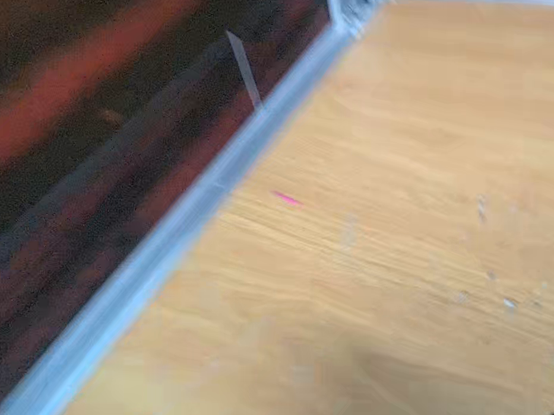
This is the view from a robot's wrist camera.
Which object has the greater depth, point x=273, y=22 or point x=480, y=257? Point x=273, y=22
Now find how far point x=344, y=364 is from point x=192, y=214. Around 16.4 cm
Find which of point x=344, y=364 and point x=192, y=214 lies farther from the camera. Point x=192, y=214
Can you tell how far point x=496, y=106 is from the camera? Around 28.7 cm
Which is closest to the camera between point x=274, y=204 and point x=312, y=8? Point x=274, y=204
